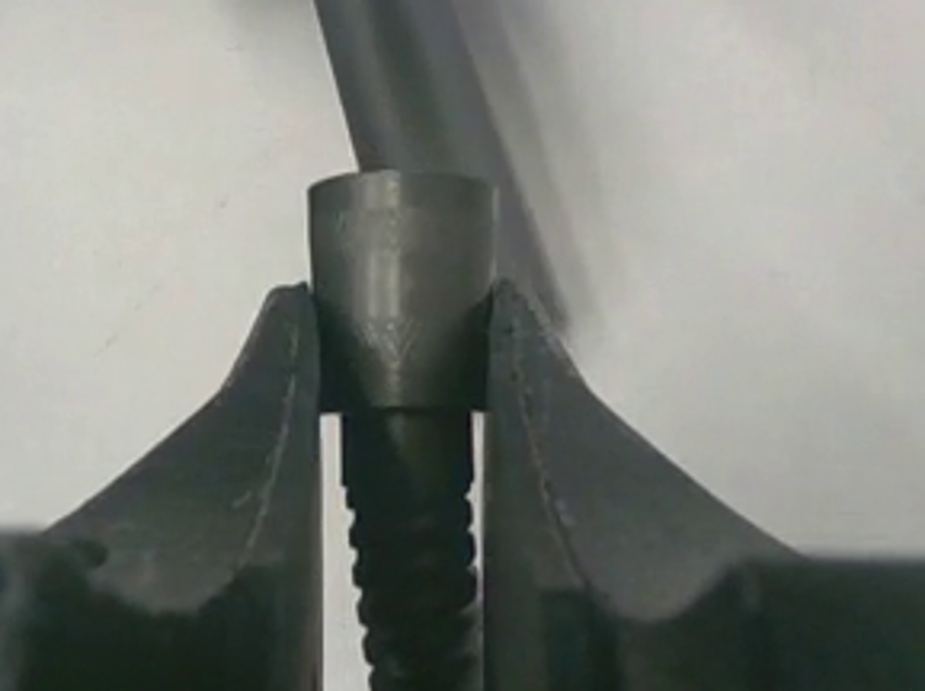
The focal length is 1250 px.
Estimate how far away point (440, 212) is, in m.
0.134
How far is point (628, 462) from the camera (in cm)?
9.2
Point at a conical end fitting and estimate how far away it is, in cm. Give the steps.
Position in the image: (398, 289)
Opposite edges: (399, 173), (405, 407)
Size in the image = sqrt((405 - 399)^2 + (407 - 173)^2) = 234 px
Physical size: about 2.5 cm
Distance = focal length * physical size / size in the image = 1250 * 2.5 / 234 = 13.4 cm
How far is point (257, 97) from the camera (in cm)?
32.8
